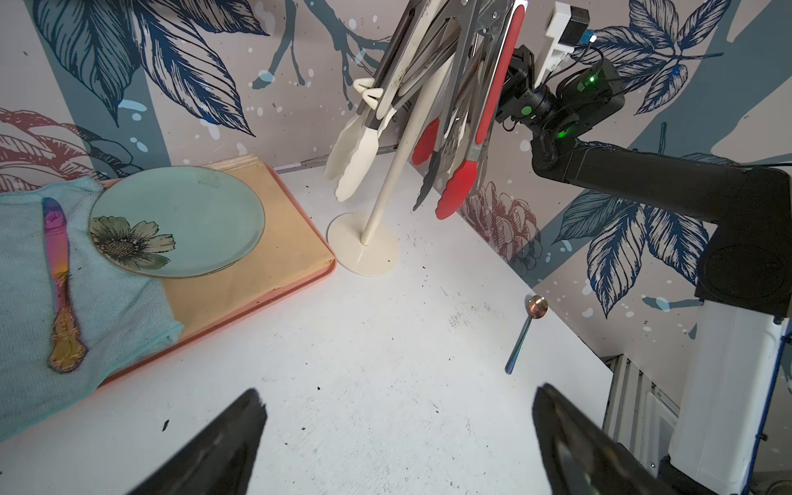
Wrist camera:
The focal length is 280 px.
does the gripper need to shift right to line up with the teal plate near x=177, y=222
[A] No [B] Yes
A
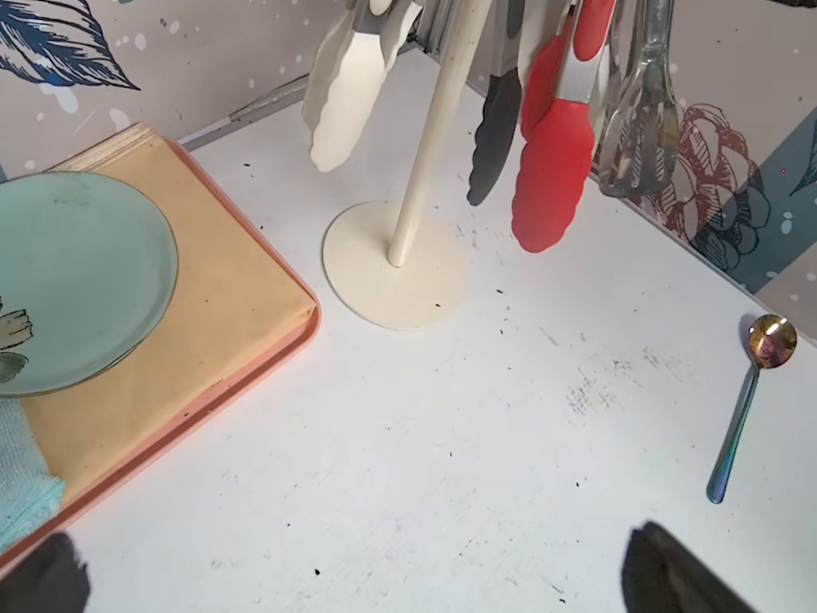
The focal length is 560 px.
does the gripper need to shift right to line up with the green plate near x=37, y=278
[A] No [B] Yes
A
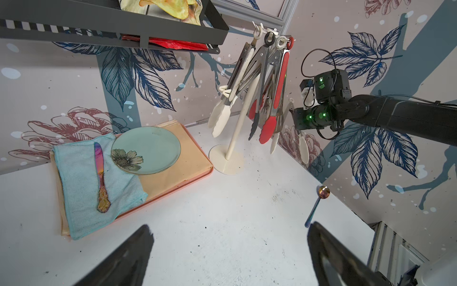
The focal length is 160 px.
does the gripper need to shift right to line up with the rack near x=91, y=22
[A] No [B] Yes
A
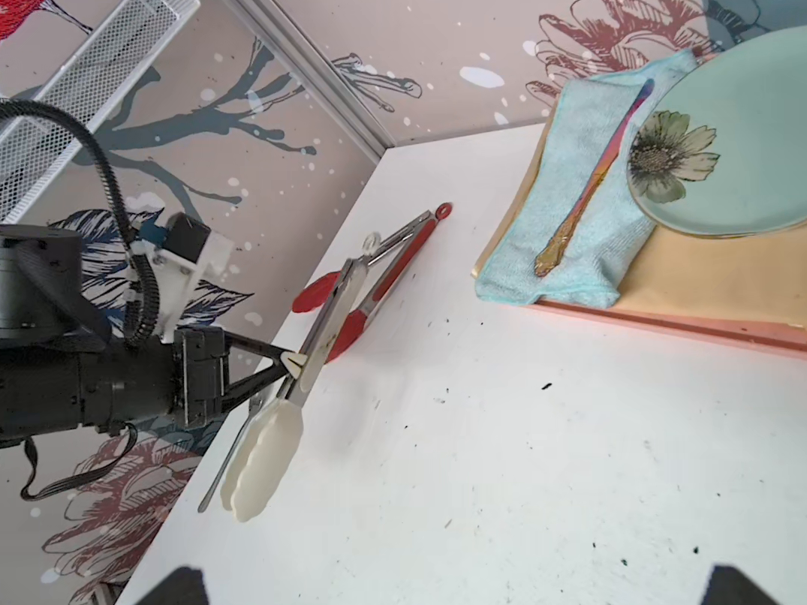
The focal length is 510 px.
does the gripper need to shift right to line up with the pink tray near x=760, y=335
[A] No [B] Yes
B
